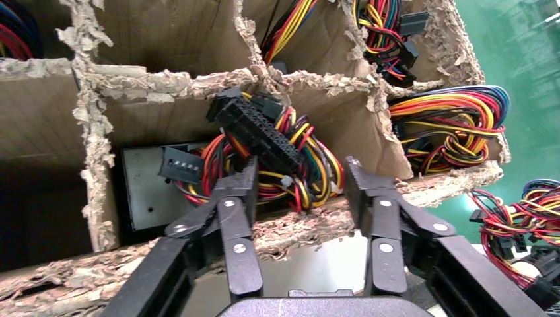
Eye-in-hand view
### Along the viewing direction, how far away is the long black connector at (259,135)? Tell me briefly.
13.3cm, roughly.

### Need the farther of the spot at pixel (107,181) and the spot at pixel (309,47) from the camera. Answer in a sentence.
It would be the spot at pixel (309,47).

### If you measured straight from the spot at pixel (207,236) to the long black connector at (259,135) with a ruler, what would you get? Answer in a sentence.
I'd say 5.6cm.

